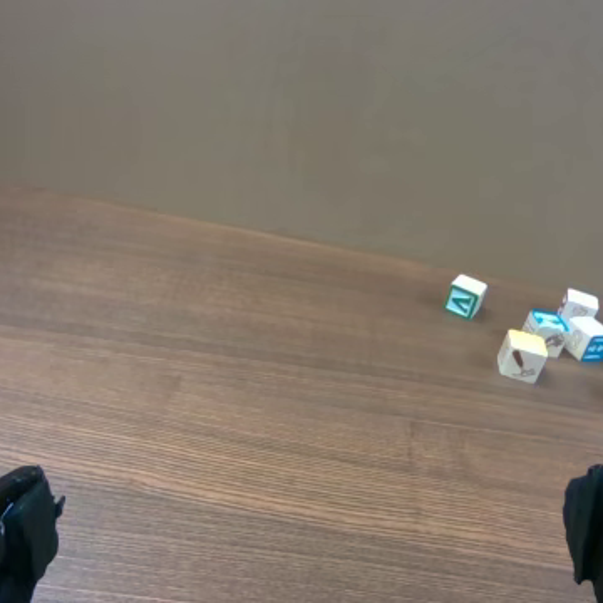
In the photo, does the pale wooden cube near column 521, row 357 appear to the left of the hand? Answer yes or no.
no
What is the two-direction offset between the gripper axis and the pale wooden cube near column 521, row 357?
167 mm to the right and 167 mm down
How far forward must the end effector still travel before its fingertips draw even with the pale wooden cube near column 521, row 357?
313 mm
